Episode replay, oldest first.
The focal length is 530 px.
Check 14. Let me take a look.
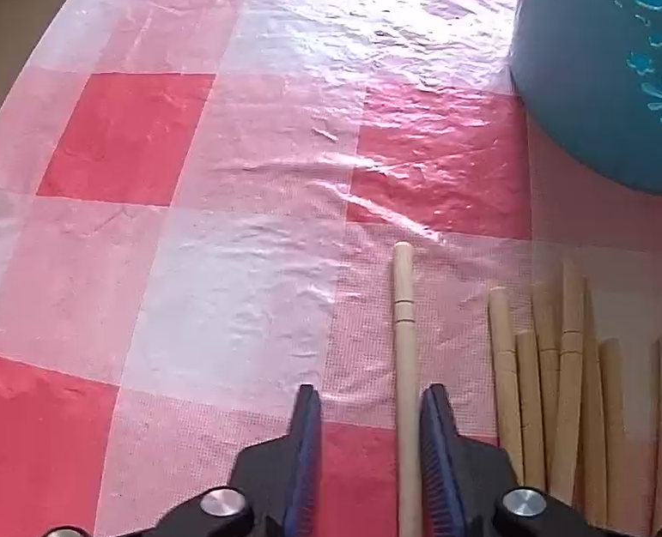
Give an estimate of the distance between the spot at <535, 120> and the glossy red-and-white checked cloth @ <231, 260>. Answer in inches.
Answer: about 4.2in
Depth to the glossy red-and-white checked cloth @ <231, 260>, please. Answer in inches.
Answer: about 5.9in
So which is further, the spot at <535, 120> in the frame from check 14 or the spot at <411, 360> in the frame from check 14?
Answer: the spot at <535, 120> in the frame from check 14
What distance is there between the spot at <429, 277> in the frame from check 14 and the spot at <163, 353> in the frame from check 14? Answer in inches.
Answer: about 3.0in
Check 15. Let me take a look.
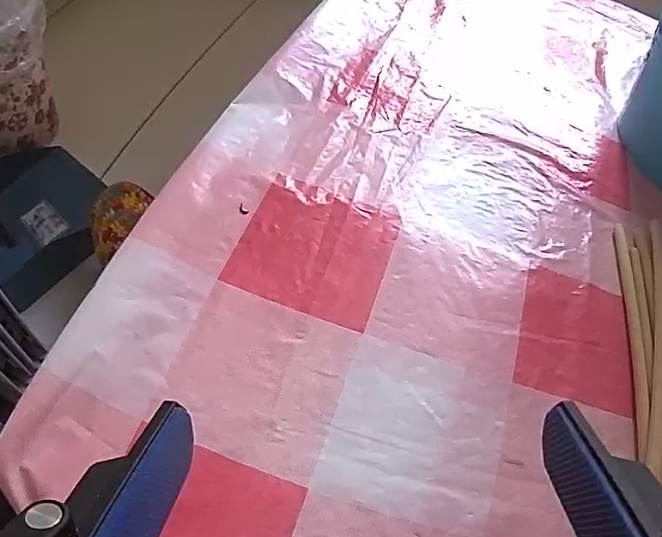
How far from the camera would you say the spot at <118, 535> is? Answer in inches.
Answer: about 3.0in
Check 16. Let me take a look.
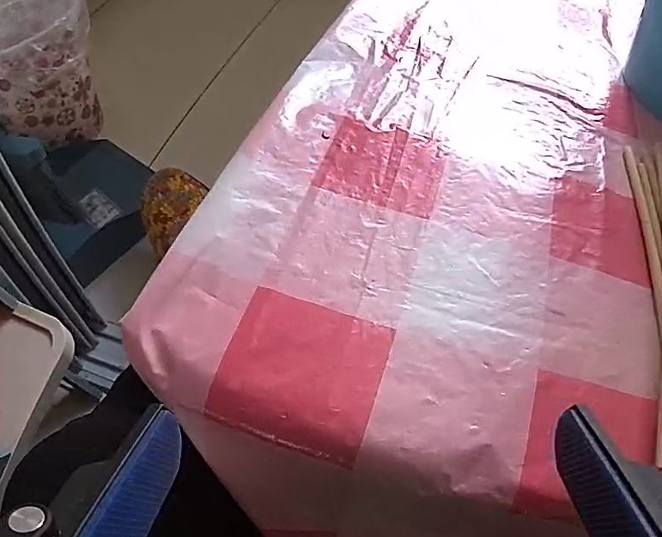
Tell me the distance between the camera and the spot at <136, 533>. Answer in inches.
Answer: about 3.4in
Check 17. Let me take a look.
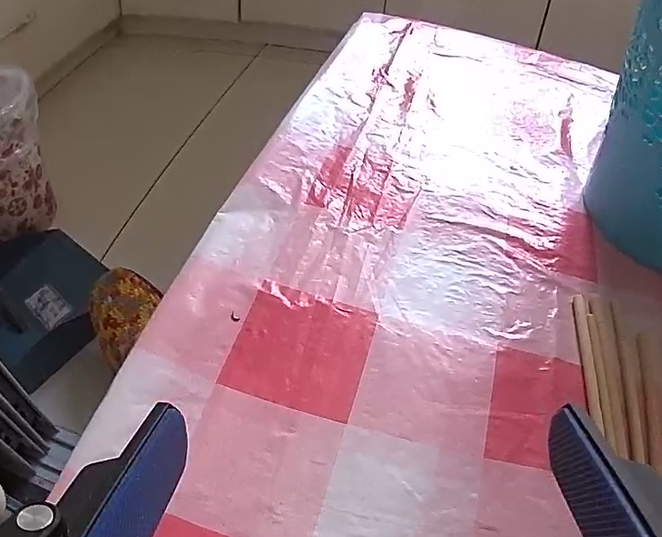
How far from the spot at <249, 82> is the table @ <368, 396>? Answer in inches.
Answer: about 43.8in
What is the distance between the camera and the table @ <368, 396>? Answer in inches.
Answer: about 8.2in
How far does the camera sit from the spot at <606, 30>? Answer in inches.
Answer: about 39.8in
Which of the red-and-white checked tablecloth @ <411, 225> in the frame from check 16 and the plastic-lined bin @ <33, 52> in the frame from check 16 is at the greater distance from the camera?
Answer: the plastic-lined bin
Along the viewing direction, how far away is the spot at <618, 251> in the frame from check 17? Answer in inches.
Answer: about 10.9in
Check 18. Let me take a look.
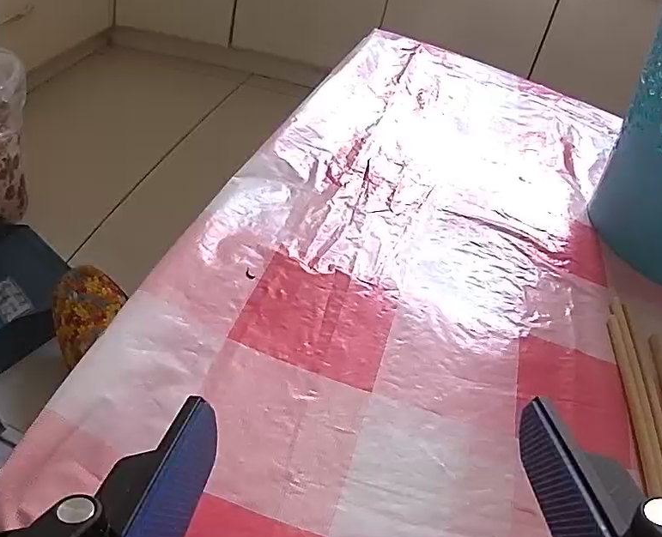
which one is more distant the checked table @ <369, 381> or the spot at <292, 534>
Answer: the checked table @ <369, 381>
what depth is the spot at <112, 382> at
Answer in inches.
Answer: about 6.2in
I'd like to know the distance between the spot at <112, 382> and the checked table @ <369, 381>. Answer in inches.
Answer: about 3.5in
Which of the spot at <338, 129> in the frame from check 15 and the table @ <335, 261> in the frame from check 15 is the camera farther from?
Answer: the spot at <338, 129> in the frame from check 15
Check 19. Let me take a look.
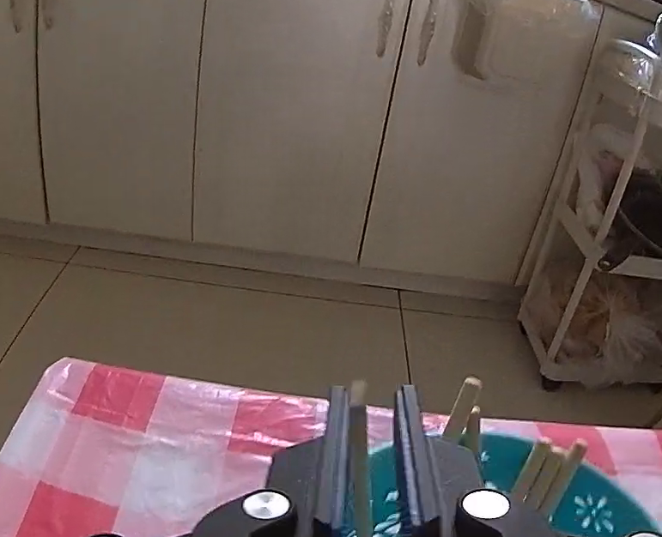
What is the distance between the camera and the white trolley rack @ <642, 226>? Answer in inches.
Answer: about 35.0in
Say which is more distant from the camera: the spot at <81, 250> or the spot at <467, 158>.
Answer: the spot at <81, 250>
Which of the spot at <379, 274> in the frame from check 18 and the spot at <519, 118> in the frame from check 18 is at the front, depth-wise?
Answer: the spot at <379, 274> in the frame from check 18
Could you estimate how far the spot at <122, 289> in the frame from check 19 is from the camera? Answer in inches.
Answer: about 43.4in
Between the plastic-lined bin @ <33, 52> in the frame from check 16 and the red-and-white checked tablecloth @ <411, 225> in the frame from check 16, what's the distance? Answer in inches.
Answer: about 28.4in
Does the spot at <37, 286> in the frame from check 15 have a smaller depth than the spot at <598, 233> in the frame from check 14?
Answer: no
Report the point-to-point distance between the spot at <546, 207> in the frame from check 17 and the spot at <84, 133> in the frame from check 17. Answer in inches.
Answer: about 41.2in
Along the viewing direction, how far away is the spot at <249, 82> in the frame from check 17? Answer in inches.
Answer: about 46.7in
